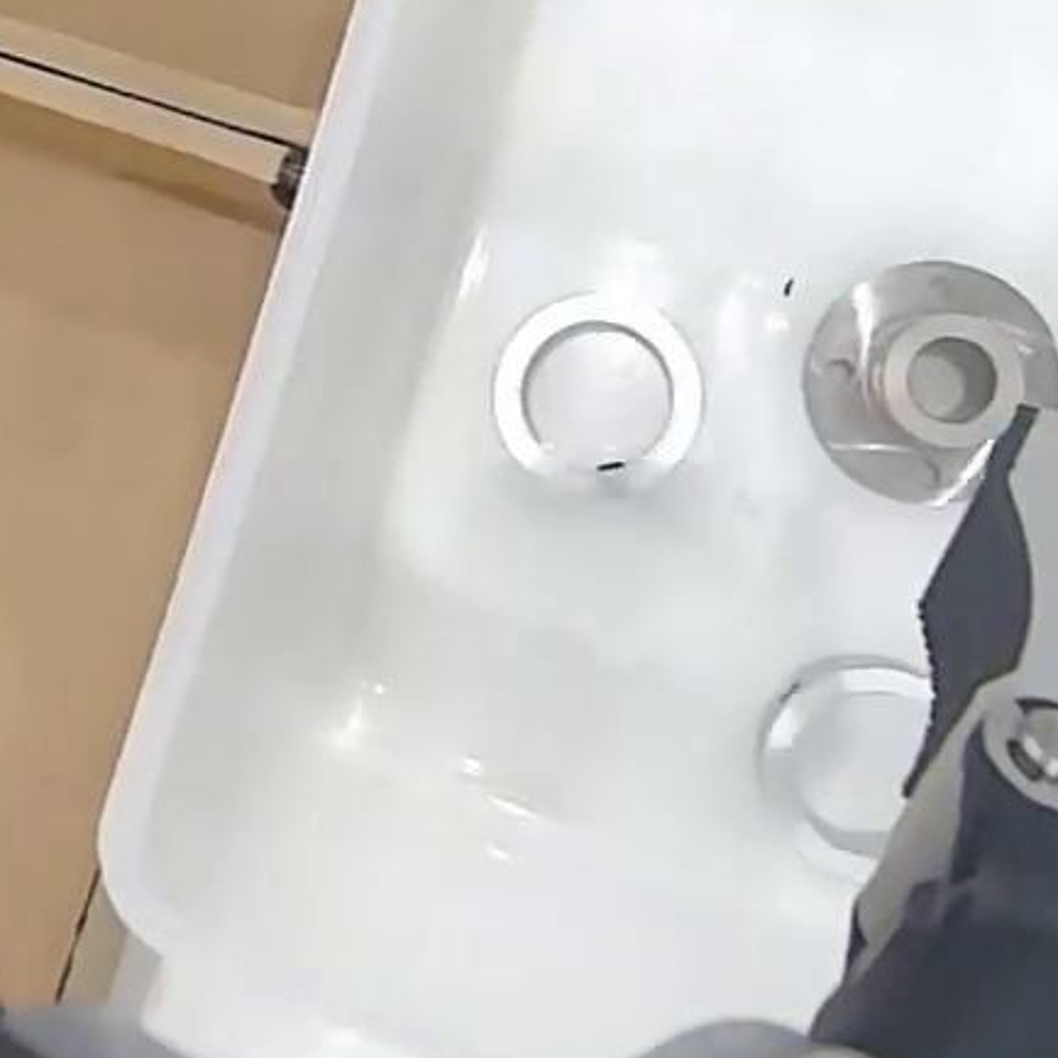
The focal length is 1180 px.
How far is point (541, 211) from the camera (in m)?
0.297
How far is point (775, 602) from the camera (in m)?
0.281
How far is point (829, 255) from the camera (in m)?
0.284
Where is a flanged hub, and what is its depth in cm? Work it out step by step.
Location: (922, 379)
Opposite edges: (831, 458), (1016, 290)
Span in pixels = sqrt((1016 - 831)**2 + (458 - 290)**2) = 250 px
Real span ~ 5.6 cm
Depth = focal length * real span / span in pixels = 1180 * 5.6 / 250 = 26.4 cm
